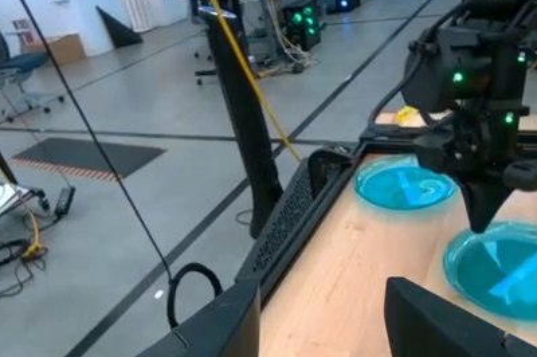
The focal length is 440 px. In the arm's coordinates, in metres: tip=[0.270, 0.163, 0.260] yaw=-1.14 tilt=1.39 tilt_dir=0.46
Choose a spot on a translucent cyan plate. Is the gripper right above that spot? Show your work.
Translucent cyan plate: pixel (520, 269)
Where the gripper would land: below the image
Offset right in the image ~ 0.208 m
Offset up in the image ~ 0.303 m
Image right, in the arm's axes = (cos(yaw), sin(yaw)) = (cos(-1.14), sin(-1.14)) = (0.418, -0.909)
Image up, in the arm's axes = (-sin(yaw), cos(yaw)) = (0.909, 0.418)
Move = offset right * image right + offset up * image up = 0.208 * (0.418, -0.909) + 0.303 * (0.909, 0.418) = (0.362, -0.062) m
New position = tip + move = (0.270, 0.163) + (0.362, -0.062) = (0.632, 0.101) m
Distance to move = sqrt(0.362**2 + (-0.062)**2) = 0.367 m
Lined up (within 0.02 m)? 0.367 >= 0.02, so no
